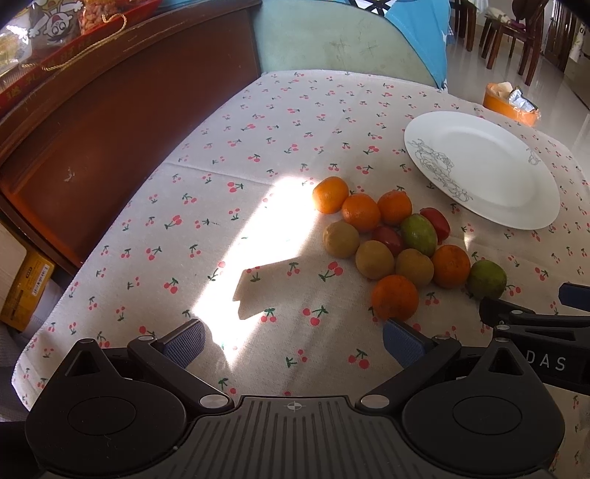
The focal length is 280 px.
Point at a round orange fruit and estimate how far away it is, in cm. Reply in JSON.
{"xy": [361, 213], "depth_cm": 20.1}
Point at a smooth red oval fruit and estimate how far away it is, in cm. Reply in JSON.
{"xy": [433, 215], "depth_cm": 20.3}
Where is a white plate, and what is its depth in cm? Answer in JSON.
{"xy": [476, 162], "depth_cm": 25.3}
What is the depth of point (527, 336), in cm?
8.5
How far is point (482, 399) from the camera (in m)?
0.052
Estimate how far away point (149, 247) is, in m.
0.229
